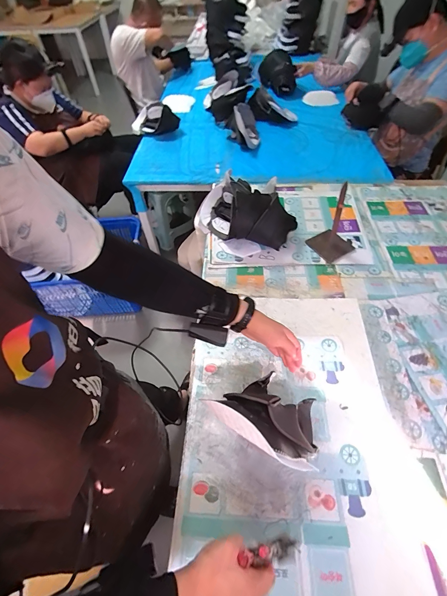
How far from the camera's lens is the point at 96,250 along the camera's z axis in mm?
386

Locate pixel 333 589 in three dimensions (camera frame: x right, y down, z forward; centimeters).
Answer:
(18.6, 49.4, 49.2)

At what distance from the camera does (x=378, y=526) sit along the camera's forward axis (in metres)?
0.549

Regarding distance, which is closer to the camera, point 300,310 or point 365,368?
point 365,368

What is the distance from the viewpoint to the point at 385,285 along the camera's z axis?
894 mm

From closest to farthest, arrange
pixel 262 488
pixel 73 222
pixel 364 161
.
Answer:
pixel 73 222 < pixel 262 488 < pixel 364 161

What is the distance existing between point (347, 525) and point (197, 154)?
1.496m

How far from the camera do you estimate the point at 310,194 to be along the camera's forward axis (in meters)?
1.174

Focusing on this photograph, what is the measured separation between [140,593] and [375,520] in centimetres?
44.7

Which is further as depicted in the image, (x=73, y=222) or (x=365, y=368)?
(x=365, y=368)

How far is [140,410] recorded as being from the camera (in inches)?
19.81

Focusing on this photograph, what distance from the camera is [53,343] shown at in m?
0.320

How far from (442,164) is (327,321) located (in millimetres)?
1522

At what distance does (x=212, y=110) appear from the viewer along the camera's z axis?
5.336 ft

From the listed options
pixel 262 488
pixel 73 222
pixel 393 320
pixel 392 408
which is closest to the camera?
pixel 73 222

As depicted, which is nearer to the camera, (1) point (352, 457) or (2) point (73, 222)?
(2) point (73, 222)

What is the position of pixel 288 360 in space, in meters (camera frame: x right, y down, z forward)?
(0.136, 0.132, 0.611)

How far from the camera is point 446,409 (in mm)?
669

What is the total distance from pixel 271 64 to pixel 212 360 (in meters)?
1.857

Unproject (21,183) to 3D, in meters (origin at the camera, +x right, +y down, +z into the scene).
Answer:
(-0.205, -0.116, 0.295)

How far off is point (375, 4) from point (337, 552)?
8.065ft

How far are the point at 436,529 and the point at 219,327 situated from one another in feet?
1.817

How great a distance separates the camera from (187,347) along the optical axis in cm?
153.4
